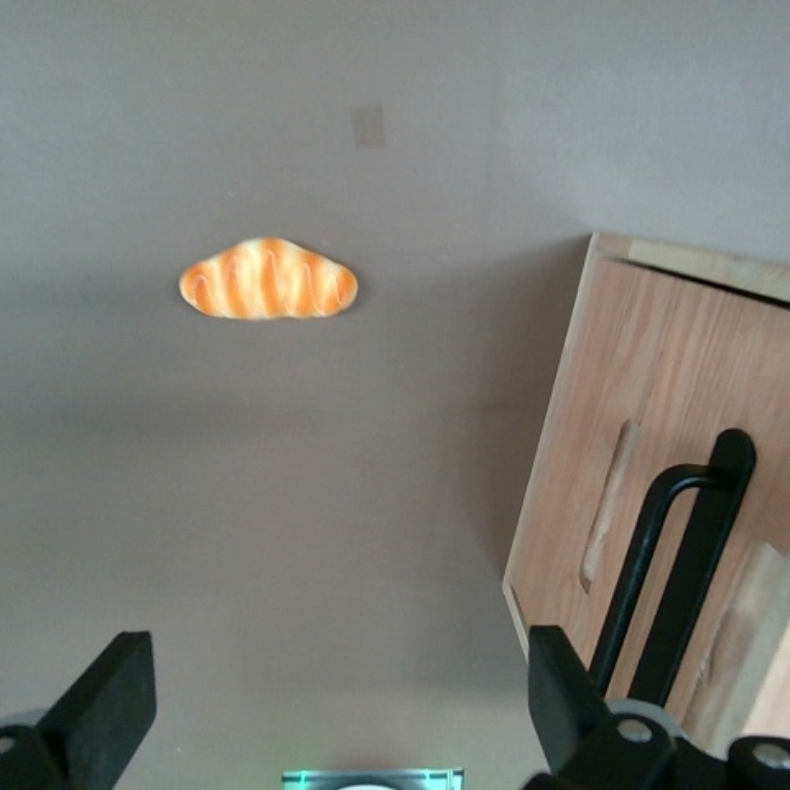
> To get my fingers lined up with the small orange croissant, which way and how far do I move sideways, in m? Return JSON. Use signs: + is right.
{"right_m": -0.074}
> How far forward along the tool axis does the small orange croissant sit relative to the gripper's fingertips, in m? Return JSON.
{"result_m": 0.341}
